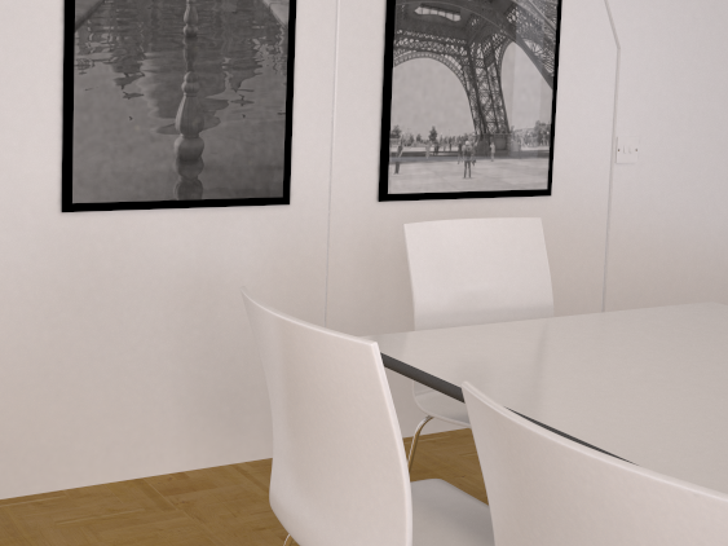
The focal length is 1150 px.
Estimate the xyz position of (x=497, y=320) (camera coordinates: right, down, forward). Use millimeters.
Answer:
(369, 129, 3240)

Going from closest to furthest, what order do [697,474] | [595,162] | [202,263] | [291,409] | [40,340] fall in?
[697,474]
[291,409]
[40,340]
[202,263]
[595,162]

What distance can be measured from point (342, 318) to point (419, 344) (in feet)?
4.63

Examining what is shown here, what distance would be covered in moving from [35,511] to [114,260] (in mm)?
782

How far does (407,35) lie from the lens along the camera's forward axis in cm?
397

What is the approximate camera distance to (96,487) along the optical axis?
3.65m

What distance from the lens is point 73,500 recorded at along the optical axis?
3.54 metres

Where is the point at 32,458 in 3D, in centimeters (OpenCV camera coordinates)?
(-102, 57, 354)

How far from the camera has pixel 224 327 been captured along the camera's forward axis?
3814mm

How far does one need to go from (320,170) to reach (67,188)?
2.91 feet

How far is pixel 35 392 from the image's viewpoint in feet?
11.5

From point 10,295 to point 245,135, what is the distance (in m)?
0.90

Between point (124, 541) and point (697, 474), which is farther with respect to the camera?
point (124, 541)

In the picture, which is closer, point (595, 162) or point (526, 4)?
point (526, 4)

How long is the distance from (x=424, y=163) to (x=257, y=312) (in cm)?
212

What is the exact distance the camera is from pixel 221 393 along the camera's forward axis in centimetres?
385

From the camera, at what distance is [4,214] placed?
3355mm

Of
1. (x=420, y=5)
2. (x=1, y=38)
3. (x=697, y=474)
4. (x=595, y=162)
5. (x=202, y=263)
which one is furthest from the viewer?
(x=595, y=162)

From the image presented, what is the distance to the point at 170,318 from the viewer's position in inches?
146

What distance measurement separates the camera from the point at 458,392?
7.64 feet

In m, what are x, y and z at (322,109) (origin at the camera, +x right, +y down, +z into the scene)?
(-0.14, -0.56, 3.86)

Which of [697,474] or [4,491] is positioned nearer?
[697,474]

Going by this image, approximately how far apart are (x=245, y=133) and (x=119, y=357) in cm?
82
